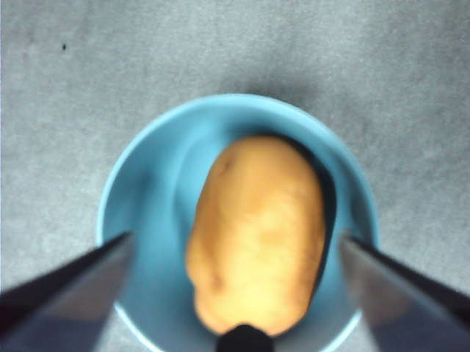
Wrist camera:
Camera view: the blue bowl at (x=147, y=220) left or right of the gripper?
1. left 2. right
1.
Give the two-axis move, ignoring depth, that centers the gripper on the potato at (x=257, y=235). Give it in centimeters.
Right 0.7 centimeters, up 0.1 centimeters
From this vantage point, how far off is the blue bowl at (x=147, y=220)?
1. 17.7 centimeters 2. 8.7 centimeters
1.
